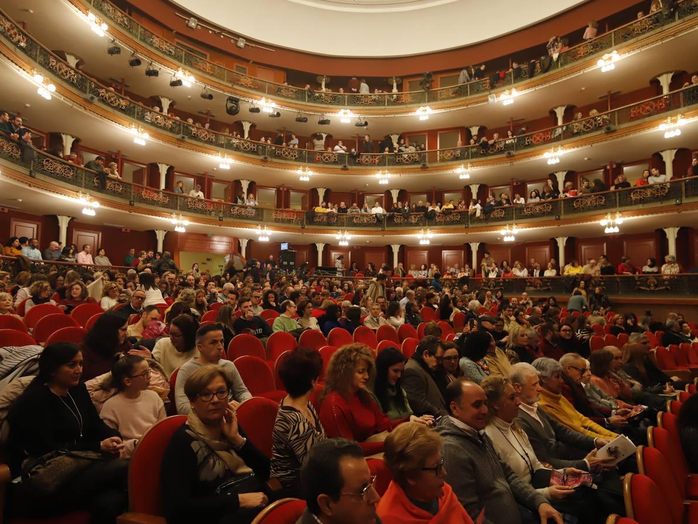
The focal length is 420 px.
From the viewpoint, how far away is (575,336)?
5.48 m

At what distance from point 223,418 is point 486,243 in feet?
59.5

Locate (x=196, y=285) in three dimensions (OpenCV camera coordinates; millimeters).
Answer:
(-3354, 519, 9068)

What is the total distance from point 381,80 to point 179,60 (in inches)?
384

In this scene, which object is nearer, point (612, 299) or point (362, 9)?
point (612, 299)

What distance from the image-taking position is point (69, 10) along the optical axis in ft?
36.7

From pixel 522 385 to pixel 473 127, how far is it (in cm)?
1825

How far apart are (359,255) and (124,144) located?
11.0 meters

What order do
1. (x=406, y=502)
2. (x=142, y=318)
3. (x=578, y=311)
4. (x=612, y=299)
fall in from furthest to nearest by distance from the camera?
(x=612, y=299), (x=578, y=311), (x=142, y=318), (x=406, y=502)

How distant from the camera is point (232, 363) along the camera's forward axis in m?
2.97

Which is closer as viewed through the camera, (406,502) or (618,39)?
(406,502)

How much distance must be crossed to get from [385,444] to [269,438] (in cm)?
92

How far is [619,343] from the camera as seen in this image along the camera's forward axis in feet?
21.7

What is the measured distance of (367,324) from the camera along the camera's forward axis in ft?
20.4

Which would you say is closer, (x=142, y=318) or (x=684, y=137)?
(x=142, y=318)

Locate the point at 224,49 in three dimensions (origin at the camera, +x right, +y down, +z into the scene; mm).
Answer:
(-5441, -9256, 18108)

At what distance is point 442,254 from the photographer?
65.2 ft

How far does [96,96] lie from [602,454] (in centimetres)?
1473

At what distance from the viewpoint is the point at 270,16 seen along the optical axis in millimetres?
19341

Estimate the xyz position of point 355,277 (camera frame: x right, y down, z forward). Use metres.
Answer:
(0.26, 0.64, 17.17)

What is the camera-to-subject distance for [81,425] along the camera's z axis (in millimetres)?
2028

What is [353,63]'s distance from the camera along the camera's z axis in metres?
20.7

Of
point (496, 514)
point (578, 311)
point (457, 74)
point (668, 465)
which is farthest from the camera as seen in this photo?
point (457, 74)
